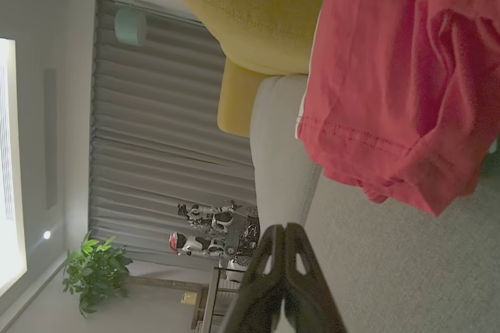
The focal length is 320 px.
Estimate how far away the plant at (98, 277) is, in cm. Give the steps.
Real size ≈ 67.0 cm
Opposite edges: (81, 243), (108, 297)
Apparent size = √((108 - 81)² + (297 - 243)²) = 60 px
Depth = focal length × real size / apparent size = 320 × 67.0 / 60 = 357.3 cm
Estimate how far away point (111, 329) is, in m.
3.21
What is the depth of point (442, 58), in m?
0.13
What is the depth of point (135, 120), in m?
3.69
